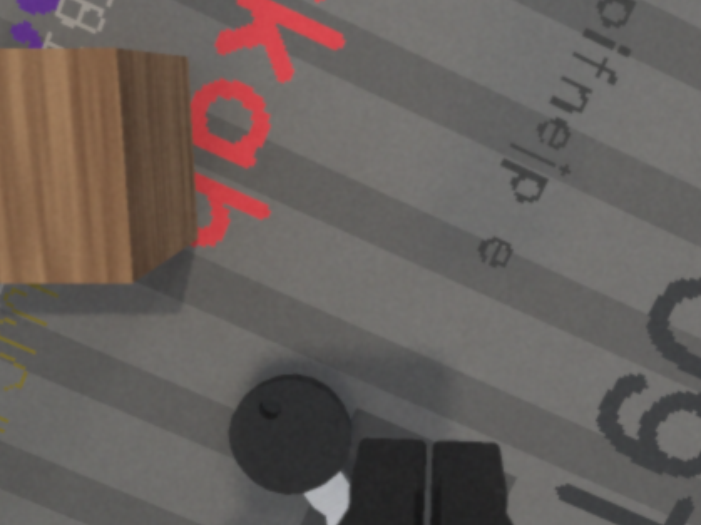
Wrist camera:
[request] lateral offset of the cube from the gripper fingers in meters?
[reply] 0.051 meters to the left
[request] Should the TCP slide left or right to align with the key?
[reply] left
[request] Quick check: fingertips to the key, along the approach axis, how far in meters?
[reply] approx. 0.022 meters
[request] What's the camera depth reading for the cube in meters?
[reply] approx. 0.103 meters
